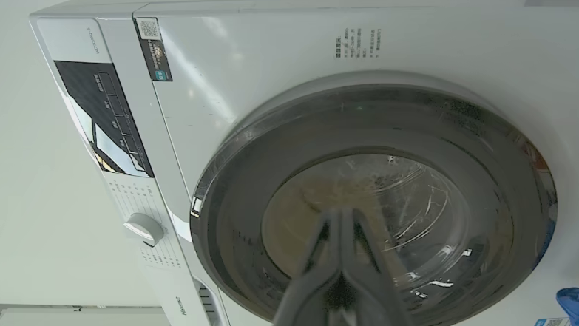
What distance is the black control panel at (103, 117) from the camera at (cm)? 49.2
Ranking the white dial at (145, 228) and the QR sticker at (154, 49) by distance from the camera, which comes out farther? white dial
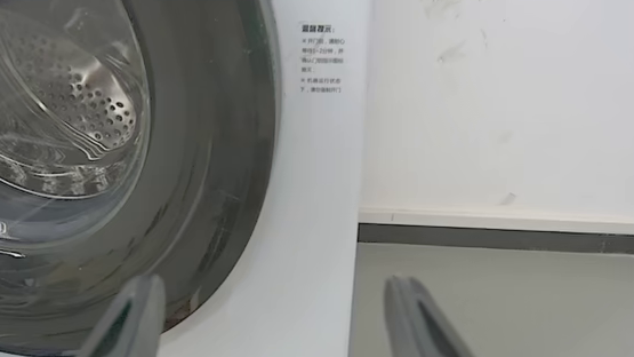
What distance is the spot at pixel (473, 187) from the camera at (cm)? 110.0
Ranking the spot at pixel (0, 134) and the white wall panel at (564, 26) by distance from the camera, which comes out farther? white wall panel at (564, 26)
